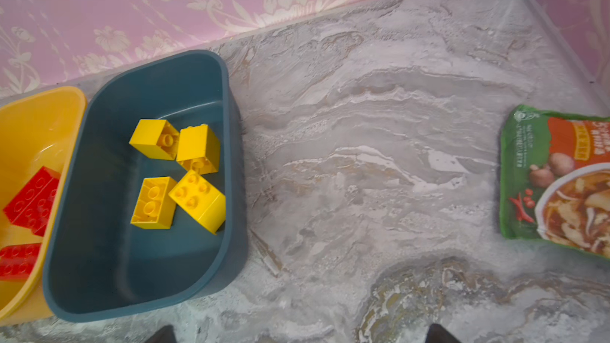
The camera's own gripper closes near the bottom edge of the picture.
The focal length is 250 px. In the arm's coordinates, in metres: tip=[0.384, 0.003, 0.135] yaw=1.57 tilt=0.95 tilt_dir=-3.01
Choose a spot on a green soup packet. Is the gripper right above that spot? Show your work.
Green soup packet: at (578, 186)
Spot straight below the gripper: (324, 334)
Error right in the picture ~ 0.204 m
Error up in the picture ~ 0.094 m
Picture right, in the arm's axes = (cos(yaw), sin(yaw)) = (cos(1.57), sin(1.57)) = (0.001, 1.000)
Picture up, in the arm's axes = (-sin(yaw), cos(yaw)) = (-1.000, 0.001)
Move = error right * picture right + error up * picture up = 0.204 * (0.001, 1.000) + 0.094 * (-1.000, 0.001) = (-0.094, 0.204) m
Goal = tip + move = (0.384, 0.003) + (-0.094, 0.204) = (0.290, 0.207) m
Distance to move = sqrt((-0.094)**2 + 0.204**2) = 0.225 m
Lined up (within 0.02 m)? 0.225 >= 0.02, so no
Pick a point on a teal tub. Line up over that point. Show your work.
Teal tub: at (124, 272)
Spot straight below the gripper: (324, 334)
Error right in the picture ~ -0.198 m
Error up in the picture ~ 0.054 m
Picture right, in the arm's axes = (cos(yaw), sin(yaw)) = (cos(1.57), sin(1.57)) = (0.001, 1.000)
Picture up, in the arm's axes = (-sin(yaw), cos(yaw)) = (-1.000, 0.001)
Move = error right * picture right + error up * picture up = -0.198 * (0.001, 1.000) + 0.054 * (-1.000, 0.001) = (-0.054, -0.198) m
Goal = tip + move = (0.384, 0.003) + (-0.054, -0.198) = (0.330, -0.195) m
Distance to move = sqrt((-0.054)**2 + (-0.198)**2) = 0.205 m
Lined up before moving (within 0.02 m)? 0.205 >= 0.02, so no
